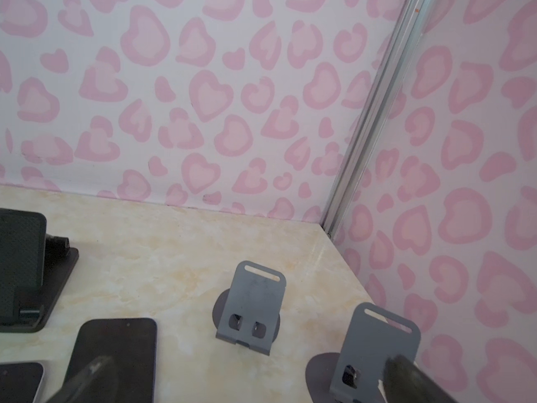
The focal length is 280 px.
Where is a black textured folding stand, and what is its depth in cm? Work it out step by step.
Position in the image: (14, 263)
Edge pixels: (0, 332), (19, 210)
Size in pixels = sqrt((19 - 0)**2 + (332 - 210)**2) = 123 px
Physical size ~ 10.4 cm
Distance from the camera = focal length * physical size / size in pixels = 280 * 10.4 / 123 = 23.7 cm
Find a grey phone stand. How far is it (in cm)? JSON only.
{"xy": [342, 375], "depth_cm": 25.3}
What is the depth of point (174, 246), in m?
0.420
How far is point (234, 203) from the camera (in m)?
0.575
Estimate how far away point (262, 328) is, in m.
0.304
